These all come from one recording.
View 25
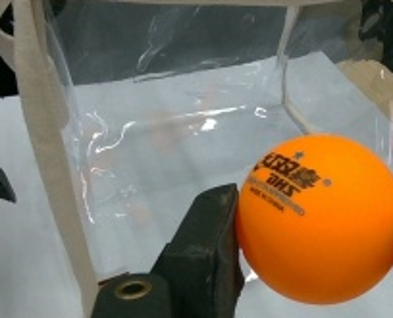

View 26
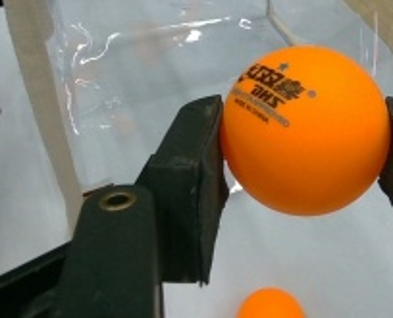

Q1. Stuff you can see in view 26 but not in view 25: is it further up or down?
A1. Down

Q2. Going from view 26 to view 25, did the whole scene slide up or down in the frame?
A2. Down

